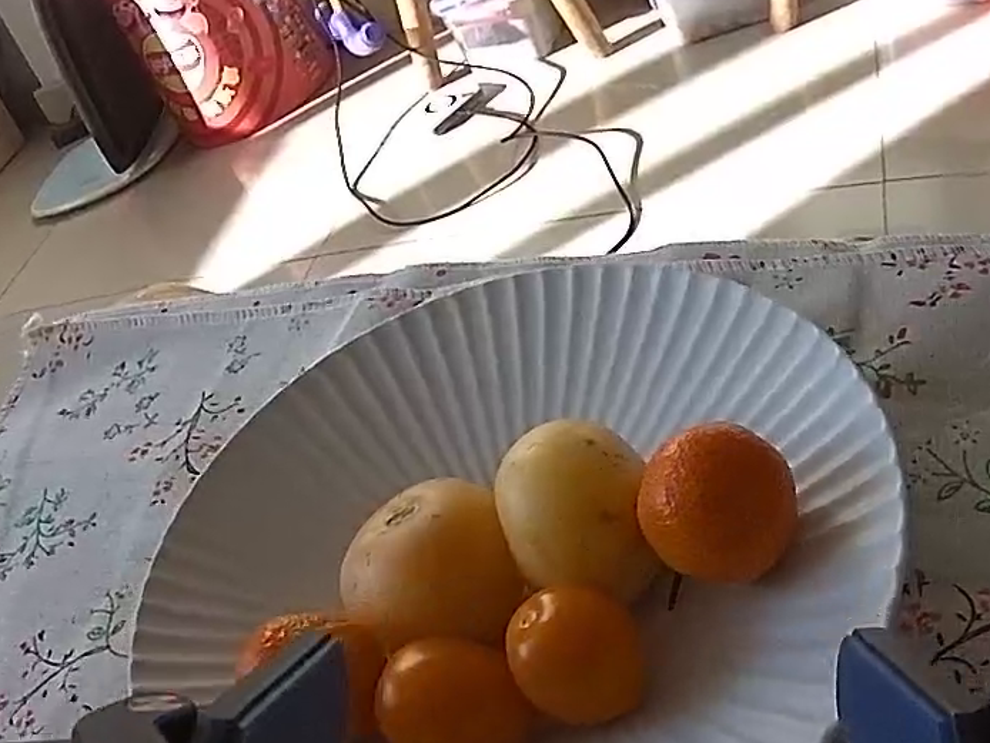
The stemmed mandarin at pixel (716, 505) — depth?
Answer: 242 millimeters
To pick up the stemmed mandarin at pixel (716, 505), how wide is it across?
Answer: 38 millimeters
